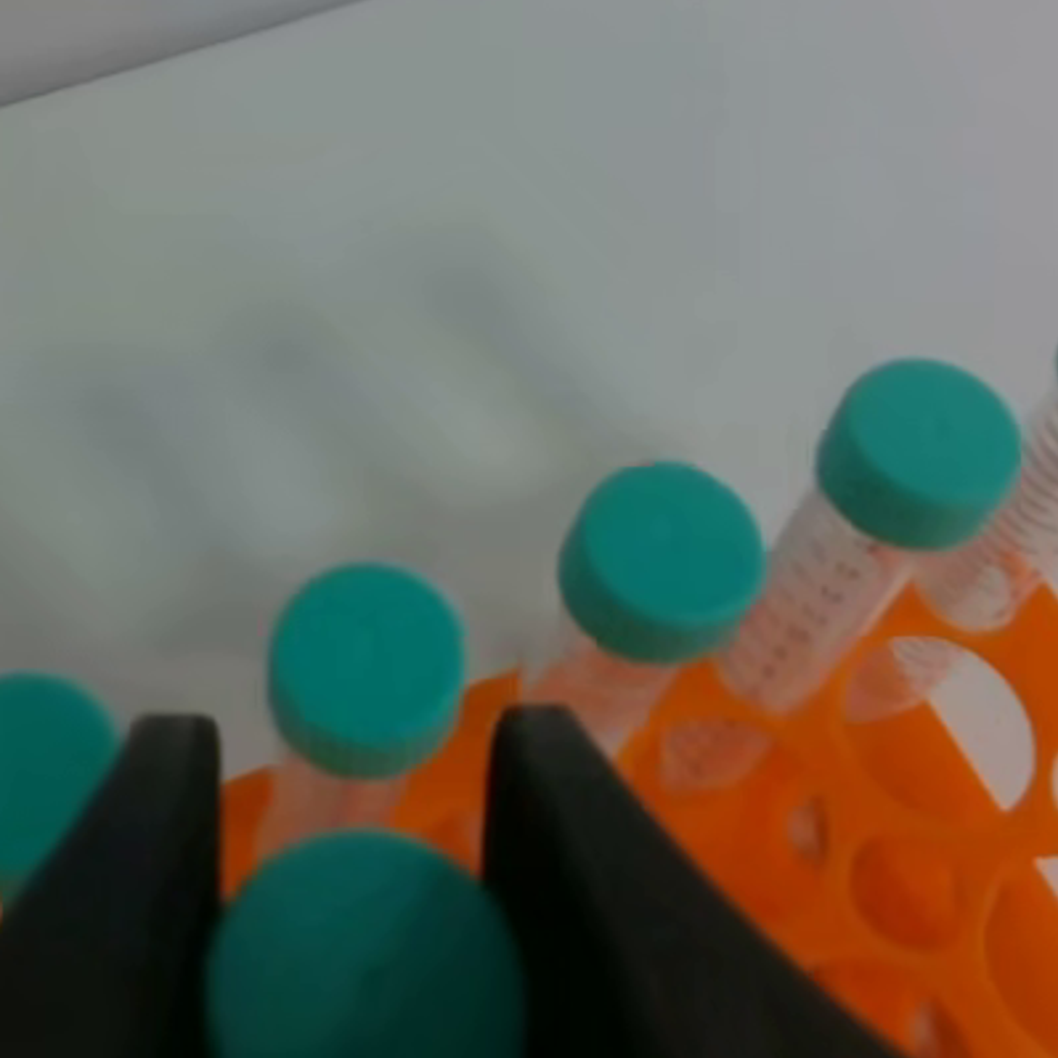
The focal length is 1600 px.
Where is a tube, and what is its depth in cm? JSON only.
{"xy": [367, 955], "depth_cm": 9.6}
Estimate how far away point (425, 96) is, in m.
0.41
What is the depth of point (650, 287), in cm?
37.5
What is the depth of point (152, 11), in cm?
41.1
